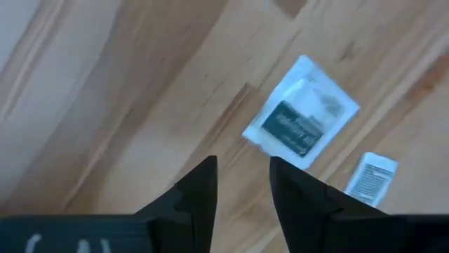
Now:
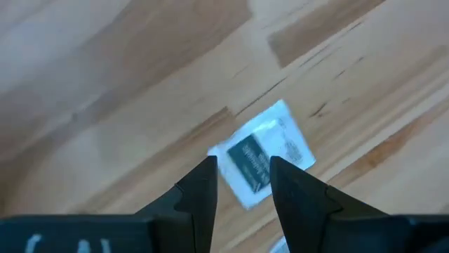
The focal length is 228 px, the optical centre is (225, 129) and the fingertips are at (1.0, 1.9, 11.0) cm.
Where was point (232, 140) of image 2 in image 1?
[264, 113]
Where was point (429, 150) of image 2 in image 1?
out of view
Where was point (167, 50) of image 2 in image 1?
[171, 45]
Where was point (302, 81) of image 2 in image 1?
[320, 26]
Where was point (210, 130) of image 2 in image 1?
[239, 110]
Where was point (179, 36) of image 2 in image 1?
[177, 26]
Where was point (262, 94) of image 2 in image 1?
[281, 55]
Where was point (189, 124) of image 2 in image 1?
[216, 112]
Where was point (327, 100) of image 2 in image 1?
[353, 39]
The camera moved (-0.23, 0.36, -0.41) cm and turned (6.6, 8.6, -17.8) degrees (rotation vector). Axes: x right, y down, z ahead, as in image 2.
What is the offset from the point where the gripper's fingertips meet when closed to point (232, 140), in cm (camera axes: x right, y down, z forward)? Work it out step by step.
In image 1: (264, 113)
Lens distortion: small
Without the rotation = (264, 113) rotated by (-6.6, -8.6, 17.8) degrees = (229, 146)
Shift in y = 146 - 140 = 6 px, too small to triangulate
Estimated depth ~ 14.8 cm
Right of the camera = (x - centre x) * depth / focal length = (232 - 225) * 14.8 / 228 = 0.5 cm
Down from the camera = (y - centre y) * depth / focal length = (140 - 129) * 14.8 / 228 = 0.7 cm
From the fingertips = (right, down, depth) - fingertips = (0.5, 0.7, 14.8) - (1.0, 1.9, 11.0) = (-0.5, -1.2, 3.8) cm
Is that point where the fingertips would close? no
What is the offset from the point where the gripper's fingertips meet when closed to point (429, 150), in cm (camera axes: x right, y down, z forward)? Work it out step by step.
In image 1: out of view, so can't triangulate
Estimated depth ~ 18.9 cm
Right of the camera ~ 17.1 cm
Down from the camera ~ 1.8 cm
From the fingertips = (right, down, depth) - fingertips = (17.1, 1.8, 18.9) - (1.0, 1.9, 11.0) = (16.1, -0.1, 7.9) cm
Is that point where the fingertips would close? no
